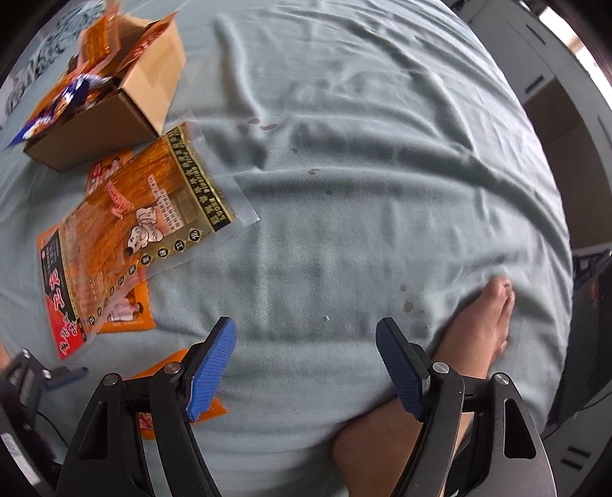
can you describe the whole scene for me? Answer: a black two-fingered gripper is hovering over a wrinkled grey-green cloth with a few small stains. on the left there are some orange packets and an open cardboard box holding more packets, and someone's bare foot is at the lower right. there's pale furniture with drawers in the top right corner.
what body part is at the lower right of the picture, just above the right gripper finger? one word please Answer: foot
What's the camera depth reading for the spot at pixel (255, 242)? Measure in millimetres. Use a full sentence. Answer: The depth at the spot at pixel (255, 242) is 180mm.
Calculate the distance from the spot at pixel (461, 197) to the large packet at (130, 229). Measure in millimetres. Use a full sentence. Answer: The direct distance between the spot at pixel (461, 197) and the large packet at (130, 229) works out to 304mm.
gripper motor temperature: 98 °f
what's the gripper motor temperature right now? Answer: the gripper motor is at 98 °f.
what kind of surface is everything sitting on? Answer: a wrinkled grey-green cloth
